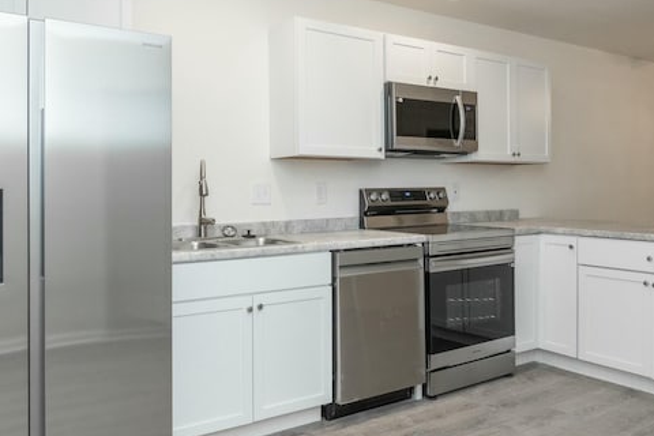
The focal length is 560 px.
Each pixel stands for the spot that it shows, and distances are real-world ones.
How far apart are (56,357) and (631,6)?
409 centimetres

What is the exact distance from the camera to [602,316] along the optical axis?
3.40 meters

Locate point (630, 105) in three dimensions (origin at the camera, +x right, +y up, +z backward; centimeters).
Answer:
(288, 107, -548)

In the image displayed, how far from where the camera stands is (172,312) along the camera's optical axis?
2.20 metres

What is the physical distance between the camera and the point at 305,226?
343 centimetres

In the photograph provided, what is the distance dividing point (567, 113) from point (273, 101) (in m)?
2.93

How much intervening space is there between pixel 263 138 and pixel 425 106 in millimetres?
1024

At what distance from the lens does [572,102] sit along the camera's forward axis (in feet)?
16.3

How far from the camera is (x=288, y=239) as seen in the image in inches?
118

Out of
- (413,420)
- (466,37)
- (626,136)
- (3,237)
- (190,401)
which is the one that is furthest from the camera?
(626,136)

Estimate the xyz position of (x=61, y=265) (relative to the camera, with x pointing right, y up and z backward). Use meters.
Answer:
(-0.89, -0.16, -1.87)

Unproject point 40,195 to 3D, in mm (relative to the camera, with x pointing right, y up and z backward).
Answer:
(-952, 74, -1833)

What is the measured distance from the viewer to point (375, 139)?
3341 mm

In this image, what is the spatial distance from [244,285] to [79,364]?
781mm

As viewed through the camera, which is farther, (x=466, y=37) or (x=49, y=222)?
(x=466, y=37)

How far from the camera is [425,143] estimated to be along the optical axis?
3.49 m

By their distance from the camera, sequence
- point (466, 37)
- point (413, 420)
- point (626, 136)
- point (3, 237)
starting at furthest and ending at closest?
point (626, 136) > point (466, 37) > point (413, 420) > point (3, 237)

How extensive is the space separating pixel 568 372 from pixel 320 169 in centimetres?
201

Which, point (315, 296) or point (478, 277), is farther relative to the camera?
point (478, 277)

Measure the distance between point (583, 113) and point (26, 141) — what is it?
15.3 feet

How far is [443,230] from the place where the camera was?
11.3ft

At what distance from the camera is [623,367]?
10.9 ft

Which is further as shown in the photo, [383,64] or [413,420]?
[383,64]
